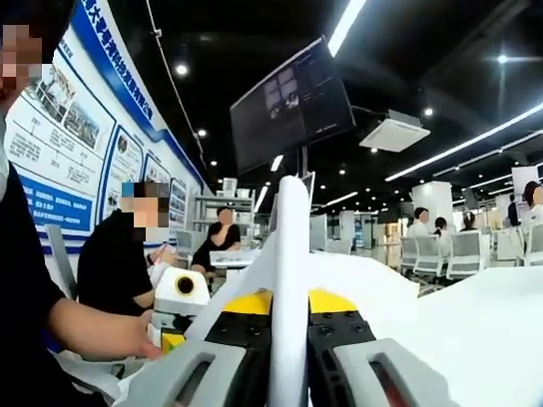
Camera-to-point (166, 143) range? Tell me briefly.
Maybe 286 centimetres.
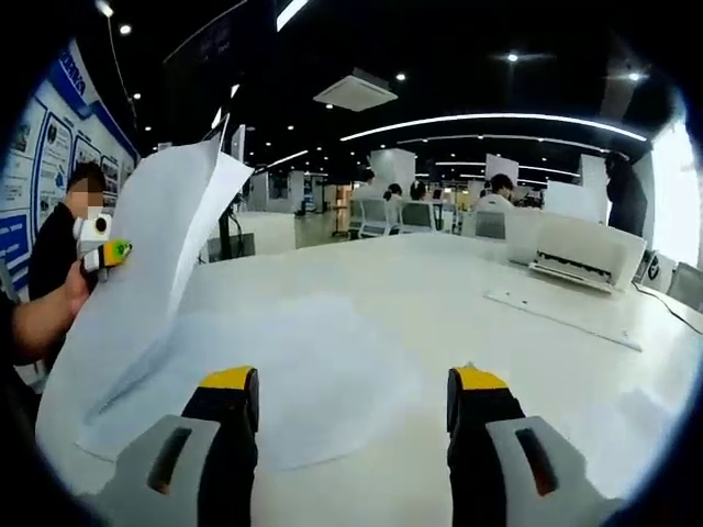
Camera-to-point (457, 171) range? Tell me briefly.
Maybe 491 centimetres.
